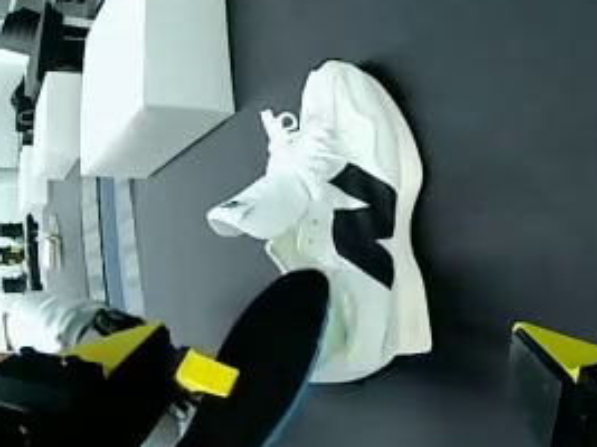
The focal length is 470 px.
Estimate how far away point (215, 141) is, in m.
0.69
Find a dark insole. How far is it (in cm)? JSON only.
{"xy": [271, 343], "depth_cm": 29.8}
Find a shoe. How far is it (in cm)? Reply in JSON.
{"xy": [332, 204], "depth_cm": 37.4}
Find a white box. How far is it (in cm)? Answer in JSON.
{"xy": [157, 48], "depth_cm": 58.2}
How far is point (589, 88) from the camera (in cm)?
30.4
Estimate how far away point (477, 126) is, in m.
0.37
